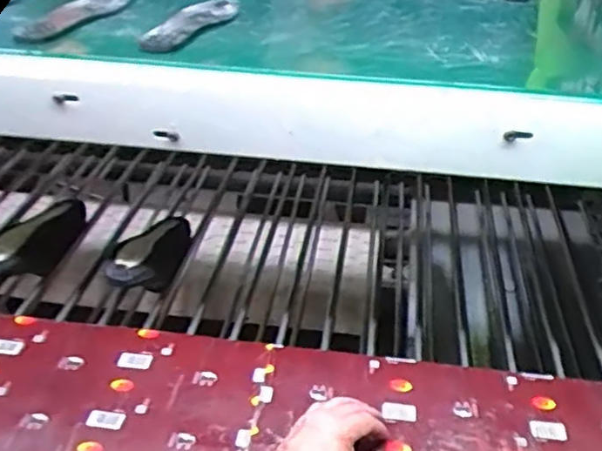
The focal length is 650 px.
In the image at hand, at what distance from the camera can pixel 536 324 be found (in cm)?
137.4

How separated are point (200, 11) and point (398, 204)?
96.8 centimetres

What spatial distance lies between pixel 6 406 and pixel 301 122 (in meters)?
0.483

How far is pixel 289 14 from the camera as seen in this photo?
3.383ft

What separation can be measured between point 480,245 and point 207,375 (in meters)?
0.955

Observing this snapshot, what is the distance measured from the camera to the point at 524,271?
4.727 ft

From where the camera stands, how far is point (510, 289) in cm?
141.7

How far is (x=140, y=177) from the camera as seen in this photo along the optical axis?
1.918 metres

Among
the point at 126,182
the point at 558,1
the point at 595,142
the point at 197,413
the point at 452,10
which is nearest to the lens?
the point at 595,142

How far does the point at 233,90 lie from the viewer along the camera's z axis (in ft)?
2.566

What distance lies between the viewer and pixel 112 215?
189.9cm

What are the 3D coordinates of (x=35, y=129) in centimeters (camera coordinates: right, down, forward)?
(-31.8, -11.5, 78.5)

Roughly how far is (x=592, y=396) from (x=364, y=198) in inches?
43.80

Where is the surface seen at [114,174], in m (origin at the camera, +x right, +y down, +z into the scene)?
(-0.557, -0.153, 1.954)

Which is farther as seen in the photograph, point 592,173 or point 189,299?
point 189,299

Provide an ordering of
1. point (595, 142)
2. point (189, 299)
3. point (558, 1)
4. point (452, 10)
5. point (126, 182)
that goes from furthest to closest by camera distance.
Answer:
point (126, 182)
point (189, 299)
point (558, 1)
point (452, 10)
point (595, 142)

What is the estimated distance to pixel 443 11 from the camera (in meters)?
1.044

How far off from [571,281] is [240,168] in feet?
3.042

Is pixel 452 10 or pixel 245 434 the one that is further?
pixel 452 10

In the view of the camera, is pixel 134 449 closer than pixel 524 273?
Yes

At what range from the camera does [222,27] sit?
3.151ft

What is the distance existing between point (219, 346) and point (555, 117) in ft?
1.653

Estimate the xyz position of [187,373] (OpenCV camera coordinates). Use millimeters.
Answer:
(-143, 187, 823)
